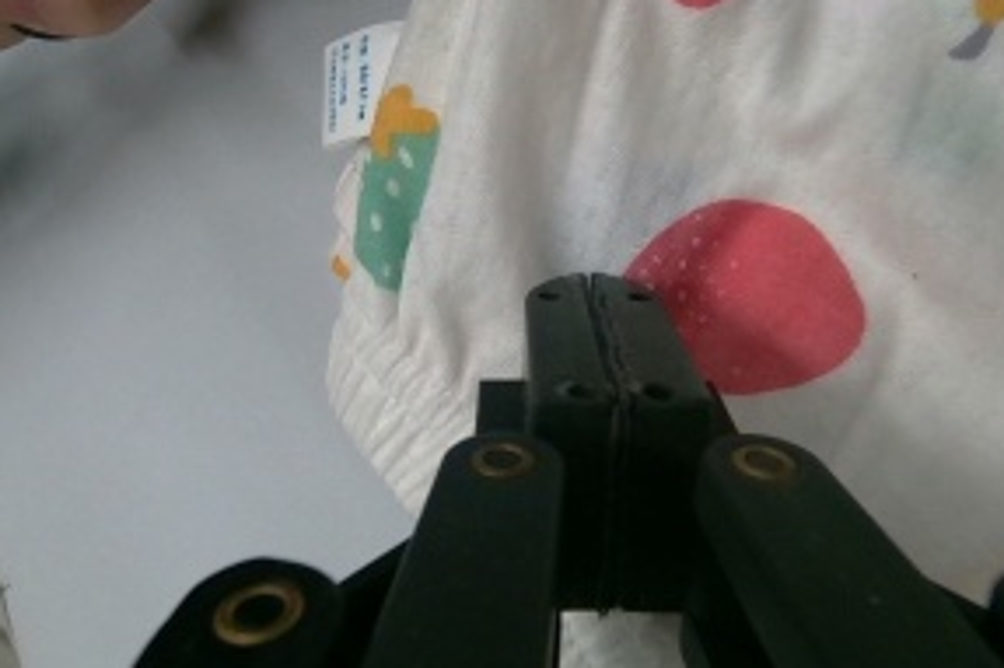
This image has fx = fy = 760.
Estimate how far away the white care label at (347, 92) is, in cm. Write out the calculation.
Physical size: about 2.9 cm
Edges: (332, 144), (367, 26)
Apparent size = sqrt((367 - 332)^2 + (144 - 26)^2) = 123 px
Depth = focal length * physical size / apparent size = 760 * 2.9 / 123 = 17.9 cm
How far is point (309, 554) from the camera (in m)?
0.144
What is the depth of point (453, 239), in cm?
10.3
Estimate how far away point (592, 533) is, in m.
0.076
